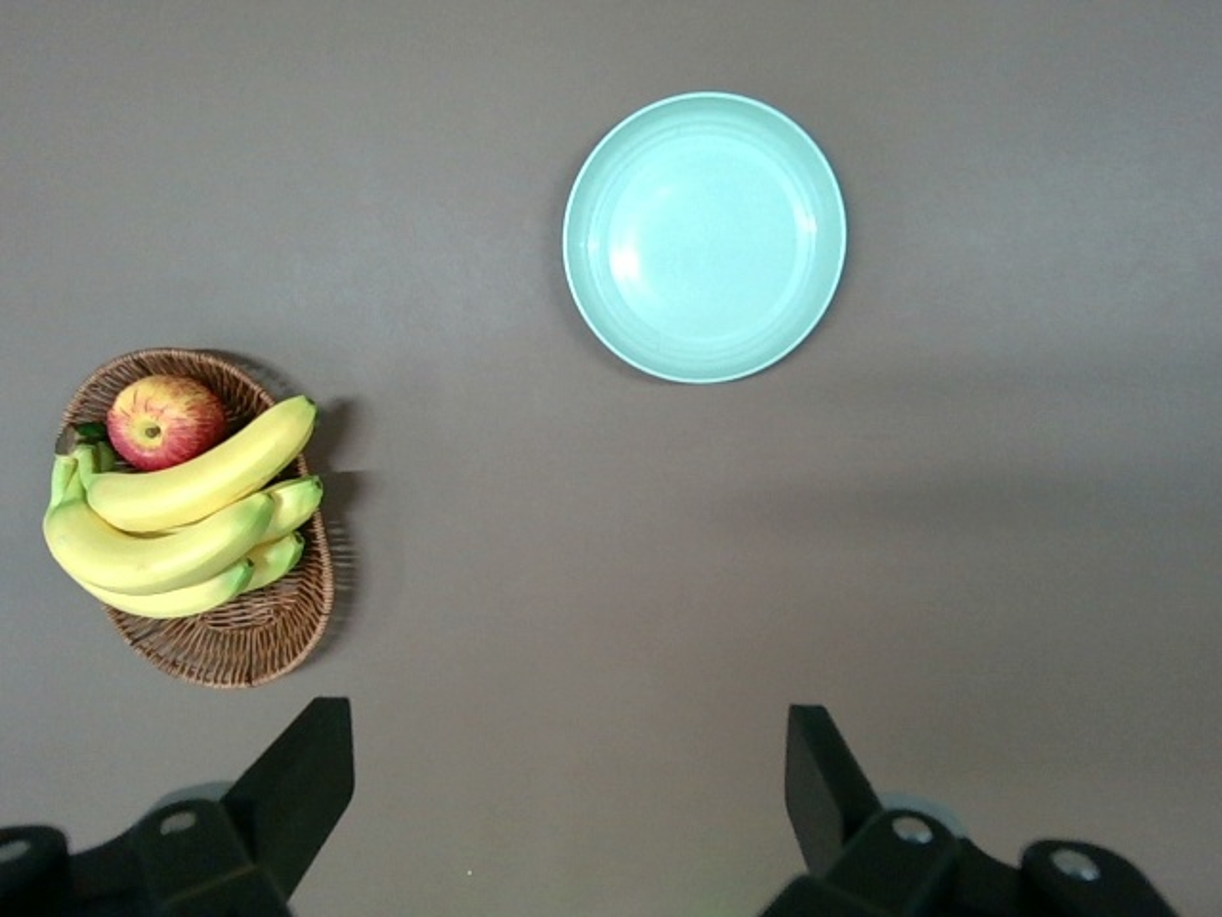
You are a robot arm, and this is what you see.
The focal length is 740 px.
> Which side edge, right or left, could the brown wicker basket at (260, 635) reach only after the longer sideways trip?
A: left
B: right
B
> Should a planner that only sees the left half of the picture be able to grasp the brown wicker basket at (260, 635)?
A: yes
B: no
A
